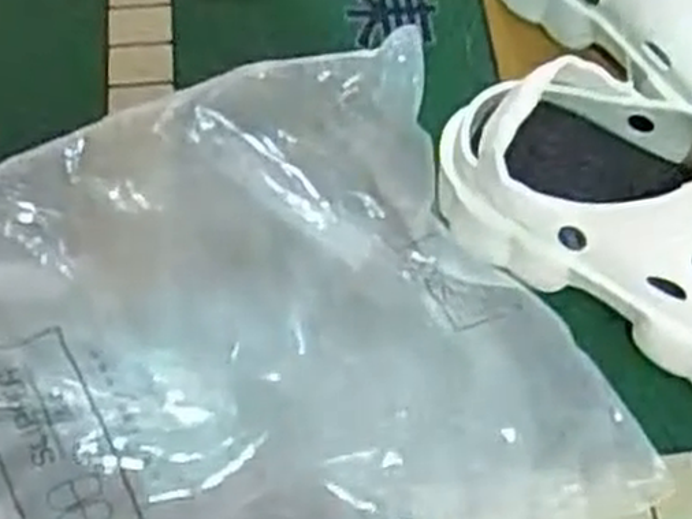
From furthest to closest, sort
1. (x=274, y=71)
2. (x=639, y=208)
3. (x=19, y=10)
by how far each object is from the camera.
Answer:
1. (x=19, y=10)
2. (x=274, y=71)
3. (x=639, y=208)

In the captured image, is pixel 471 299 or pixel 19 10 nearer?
pixel 471 299

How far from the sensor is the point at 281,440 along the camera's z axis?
541mm

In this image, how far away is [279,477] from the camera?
1.754 feet

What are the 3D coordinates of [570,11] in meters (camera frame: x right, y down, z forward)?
(0.137, -0.151, 0.648)

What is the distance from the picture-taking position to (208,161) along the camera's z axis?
1.892 feet

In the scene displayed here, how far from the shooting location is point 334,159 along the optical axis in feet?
1.99

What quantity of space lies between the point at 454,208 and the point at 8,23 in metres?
0.31

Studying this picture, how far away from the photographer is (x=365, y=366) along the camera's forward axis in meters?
0.55

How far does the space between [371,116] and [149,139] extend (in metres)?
0.12

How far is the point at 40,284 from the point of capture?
57.8cm

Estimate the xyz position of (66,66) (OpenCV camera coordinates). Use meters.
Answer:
(-0.172, -0.119, 0.673)

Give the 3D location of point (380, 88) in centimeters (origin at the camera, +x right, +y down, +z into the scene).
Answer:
(2.0, -9.7, 60.5)

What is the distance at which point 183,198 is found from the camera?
1.891ft

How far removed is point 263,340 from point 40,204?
13.8 centimetres

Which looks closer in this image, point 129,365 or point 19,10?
point 129,365

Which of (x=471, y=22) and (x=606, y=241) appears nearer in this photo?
(x=606, y=241)

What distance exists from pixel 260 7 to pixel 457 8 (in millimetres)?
127

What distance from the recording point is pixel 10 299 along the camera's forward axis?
57.2cm

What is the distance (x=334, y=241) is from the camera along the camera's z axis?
0.58m

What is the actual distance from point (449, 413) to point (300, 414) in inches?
2.91

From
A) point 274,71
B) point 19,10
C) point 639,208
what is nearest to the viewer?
point 639,208

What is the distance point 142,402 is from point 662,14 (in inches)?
13.62
